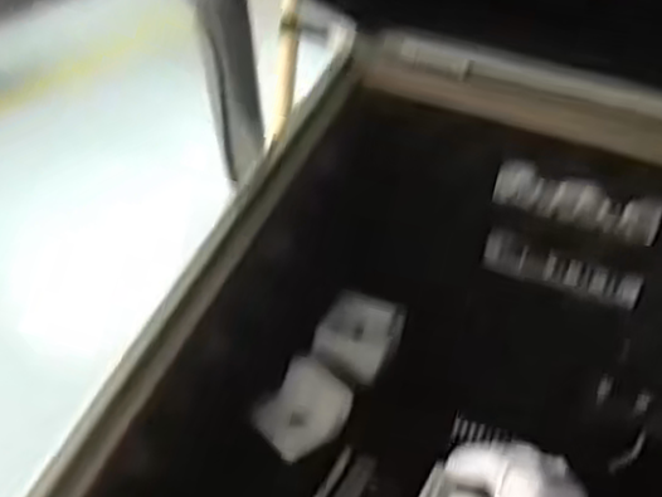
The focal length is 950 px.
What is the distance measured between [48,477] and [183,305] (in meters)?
0.118

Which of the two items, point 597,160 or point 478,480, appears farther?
point 597,160

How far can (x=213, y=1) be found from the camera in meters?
0.537

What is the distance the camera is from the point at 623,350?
659mm

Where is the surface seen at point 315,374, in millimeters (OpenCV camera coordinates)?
(-9, 80, 610)

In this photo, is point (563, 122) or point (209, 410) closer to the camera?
point (209, 410)

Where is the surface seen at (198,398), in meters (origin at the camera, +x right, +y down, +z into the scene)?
(-0.075, 0.085, 0.552)

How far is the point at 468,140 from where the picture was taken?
0.656m

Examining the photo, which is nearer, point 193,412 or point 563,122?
point 193,412

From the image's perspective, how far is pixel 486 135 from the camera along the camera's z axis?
0.650m

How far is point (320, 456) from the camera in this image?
23.54 inches

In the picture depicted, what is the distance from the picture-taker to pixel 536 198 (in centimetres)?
64.2

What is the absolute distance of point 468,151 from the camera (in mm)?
662

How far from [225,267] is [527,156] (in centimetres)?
21.8

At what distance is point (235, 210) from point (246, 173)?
31mm

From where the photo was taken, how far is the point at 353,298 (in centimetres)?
67.2

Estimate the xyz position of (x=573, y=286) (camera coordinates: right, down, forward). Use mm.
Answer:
(174, 27, 673)

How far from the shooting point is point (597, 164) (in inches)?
24.30

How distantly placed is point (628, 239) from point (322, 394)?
0.227 meters

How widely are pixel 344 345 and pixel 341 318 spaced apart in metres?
0.019

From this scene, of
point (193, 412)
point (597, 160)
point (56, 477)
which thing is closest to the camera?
point (56, 477)

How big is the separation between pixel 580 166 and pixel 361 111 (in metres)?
0.153

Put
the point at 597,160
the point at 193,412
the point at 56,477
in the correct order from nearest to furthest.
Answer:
the point at 56,477
the point at 193,412
the point at 597,160
